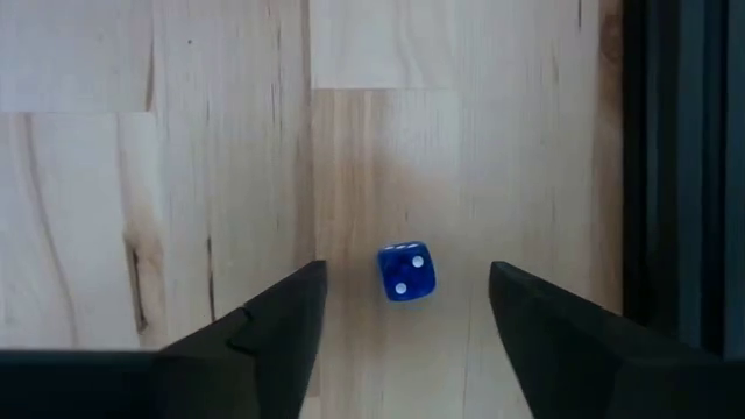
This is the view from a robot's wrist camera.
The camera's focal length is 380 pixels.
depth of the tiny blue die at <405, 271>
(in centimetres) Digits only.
10.1

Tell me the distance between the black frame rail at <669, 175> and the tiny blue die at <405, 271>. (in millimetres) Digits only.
77

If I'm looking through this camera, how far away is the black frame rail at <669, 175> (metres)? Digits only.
0.102

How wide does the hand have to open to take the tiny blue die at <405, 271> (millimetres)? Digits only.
14

